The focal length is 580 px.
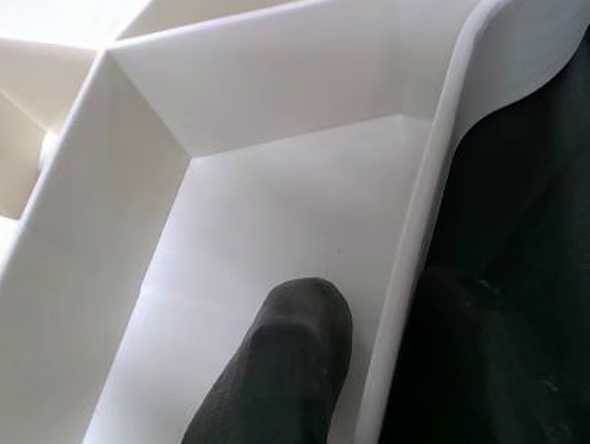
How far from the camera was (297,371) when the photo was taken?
65mm

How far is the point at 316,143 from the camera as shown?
13.2 cm

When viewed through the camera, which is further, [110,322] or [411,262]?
[110,322]

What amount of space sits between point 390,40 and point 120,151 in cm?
5.7

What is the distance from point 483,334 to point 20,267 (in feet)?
0.242

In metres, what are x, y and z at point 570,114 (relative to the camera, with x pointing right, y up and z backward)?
(0.066, 0.026, -0.135)

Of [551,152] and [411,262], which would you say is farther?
[551,152]

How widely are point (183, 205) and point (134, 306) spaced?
2.6cm

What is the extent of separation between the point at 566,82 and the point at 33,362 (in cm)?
13.2

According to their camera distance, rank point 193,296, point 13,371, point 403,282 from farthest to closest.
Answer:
point 193,296
point 13,371
point 403,282

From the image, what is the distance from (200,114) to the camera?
129mm

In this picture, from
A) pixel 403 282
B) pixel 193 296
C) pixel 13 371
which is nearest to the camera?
pixel 403 282

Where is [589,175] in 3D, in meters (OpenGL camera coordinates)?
(0.066, 0.011, -0.126)

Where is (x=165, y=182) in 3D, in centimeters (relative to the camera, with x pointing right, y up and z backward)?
(-2.9, 0.9, -13.2)

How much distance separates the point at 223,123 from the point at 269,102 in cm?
1.3

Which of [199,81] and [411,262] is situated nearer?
[411,262]

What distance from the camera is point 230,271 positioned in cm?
12.4

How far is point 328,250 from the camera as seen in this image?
119 millimetres

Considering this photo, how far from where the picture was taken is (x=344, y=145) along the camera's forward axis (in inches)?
5.10

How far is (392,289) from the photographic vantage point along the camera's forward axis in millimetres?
67

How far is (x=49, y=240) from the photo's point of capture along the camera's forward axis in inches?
4.00

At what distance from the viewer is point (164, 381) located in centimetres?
11.6
